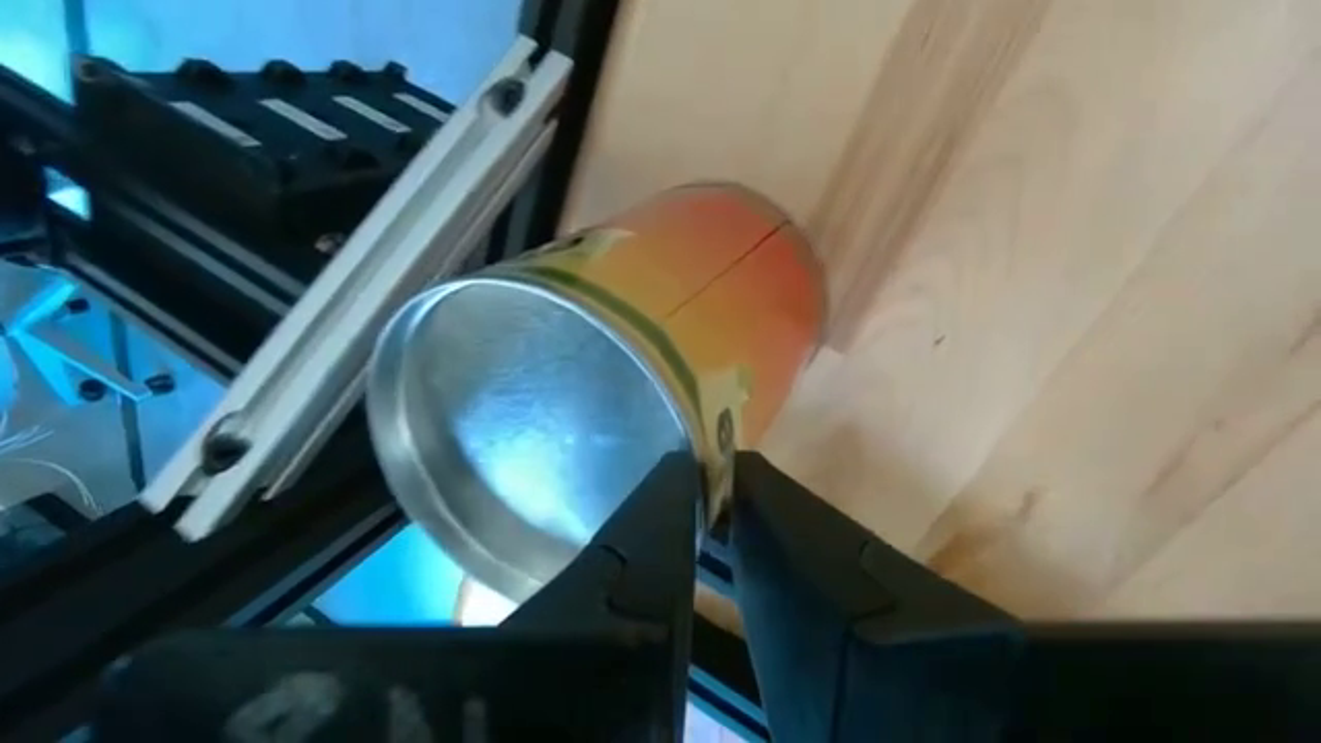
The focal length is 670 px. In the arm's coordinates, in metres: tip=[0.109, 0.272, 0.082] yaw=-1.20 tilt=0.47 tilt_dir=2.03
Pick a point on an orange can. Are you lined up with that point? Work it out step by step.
Orange can: at (599, 372)
Spot straight below the gripper: (799, 383)
Gap right in the image ≈ -0.020 m
Gap up in the image ≈ 0.017 m
Image right, in the arm's axes = (cos(yaw), sin(yaw)) = (cos(-1.20), sin(-1.20)) = (0.362, -0.932)
Image up, in the arm's axes = (-sin(yaw), cos(yaw)) = (0.932, 0.362)
Move = gap right · image right + gap up · image up = -0.020 · (0.362, -0.932) + 0.017 · (0.932, 0.362) = (0.009, 0.025) m
New position = tip + move = (0.109, 0.272) + (0.009, 0.025) = (0.118, 0.297) m
Length of the move = √(0.009² + 0.025²) = 0.027 m
Lined up (within 0.02 m)? 0.027 ≥ 0.02, so no
